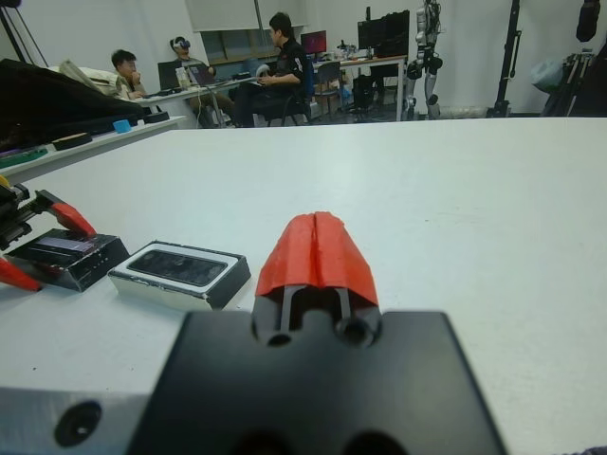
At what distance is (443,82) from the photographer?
255.4 cm

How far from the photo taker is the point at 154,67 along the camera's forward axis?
2.769 m

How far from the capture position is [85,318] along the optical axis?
22.1 centimetres

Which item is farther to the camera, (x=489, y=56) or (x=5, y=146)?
(x=489, y=56)

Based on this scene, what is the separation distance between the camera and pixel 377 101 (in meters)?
3.272

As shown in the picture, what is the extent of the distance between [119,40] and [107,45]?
4.66 inches

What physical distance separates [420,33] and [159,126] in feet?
6.626

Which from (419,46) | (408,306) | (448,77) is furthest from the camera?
(448,77)

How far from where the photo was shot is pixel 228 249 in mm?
279

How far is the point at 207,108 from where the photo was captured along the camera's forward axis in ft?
9.297

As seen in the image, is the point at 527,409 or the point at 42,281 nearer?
the point at 527,409

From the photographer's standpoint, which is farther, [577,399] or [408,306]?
[408,306]

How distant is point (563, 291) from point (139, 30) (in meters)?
3.639

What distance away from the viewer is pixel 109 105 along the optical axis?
105.7 cm

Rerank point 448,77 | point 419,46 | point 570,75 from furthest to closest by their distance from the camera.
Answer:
point 448,77, point 419,46, point 570,75

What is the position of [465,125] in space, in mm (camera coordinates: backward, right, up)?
(-549, 297, 233)

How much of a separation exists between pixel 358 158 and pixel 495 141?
219 millimetres

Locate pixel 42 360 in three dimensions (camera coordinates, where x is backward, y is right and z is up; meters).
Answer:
(-0.190, -0.187, -0.080)

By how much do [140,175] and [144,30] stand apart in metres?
3.118

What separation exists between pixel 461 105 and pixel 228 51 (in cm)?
271.9

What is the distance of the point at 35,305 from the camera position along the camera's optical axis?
0.243m

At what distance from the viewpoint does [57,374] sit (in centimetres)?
18.0

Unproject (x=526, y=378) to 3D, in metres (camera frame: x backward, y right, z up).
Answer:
(-0.146, 0.112, -0.070)
